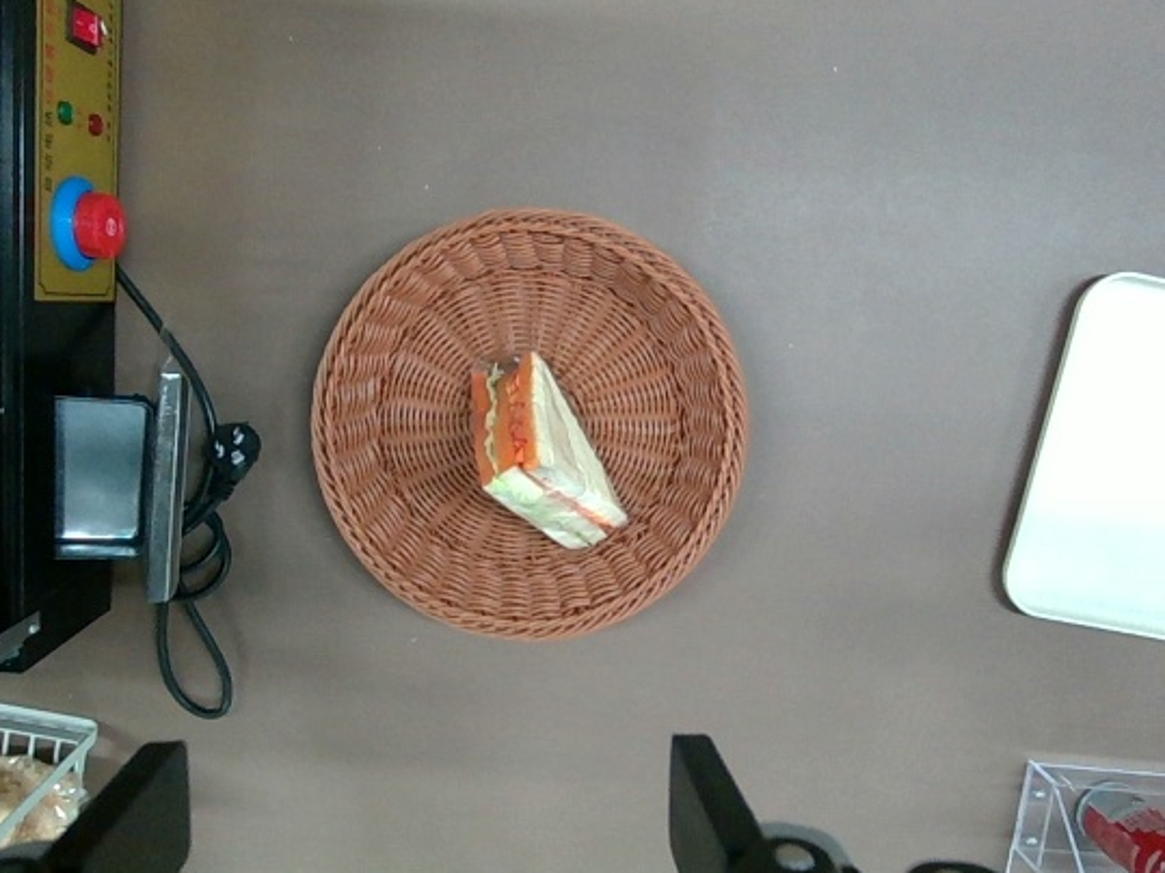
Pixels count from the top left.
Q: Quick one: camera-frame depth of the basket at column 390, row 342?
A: Roughly 0.585 m.
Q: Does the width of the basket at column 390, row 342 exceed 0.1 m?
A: Yep.
